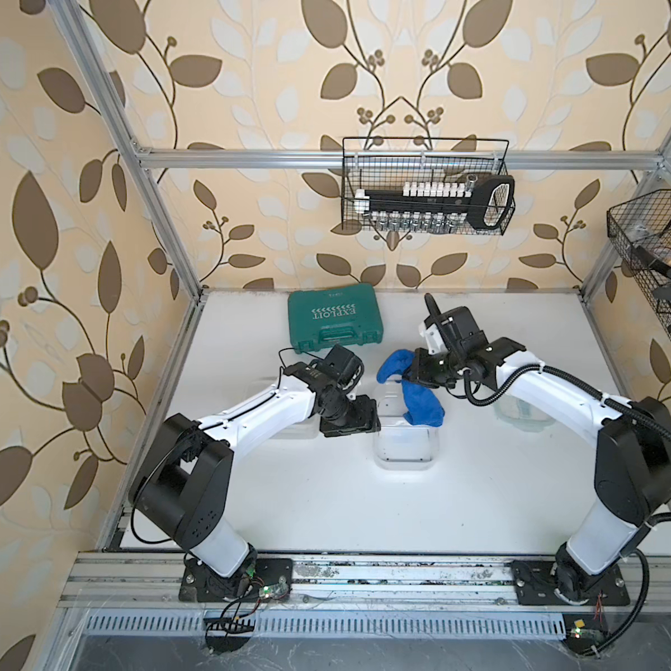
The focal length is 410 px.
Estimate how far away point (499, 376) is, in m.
0.62
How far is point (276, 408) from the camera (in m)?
0.56
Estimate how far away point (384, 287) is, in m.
1.26
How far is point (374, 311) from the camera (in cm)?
113.6
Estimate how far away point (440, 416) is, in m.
0.89
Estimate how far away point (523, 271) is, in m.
1.21
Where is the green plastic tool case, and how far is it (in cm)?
(340, 316), 110.2 cm
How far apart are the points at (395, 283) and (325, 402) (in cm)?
67.5
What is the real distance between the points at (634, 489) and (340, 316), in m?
0.77
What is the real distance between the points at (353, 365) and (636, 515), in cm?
44.9
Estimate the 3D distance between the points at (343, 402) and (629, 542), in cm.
46.8
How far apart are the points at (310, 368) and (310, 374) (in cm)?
1.8
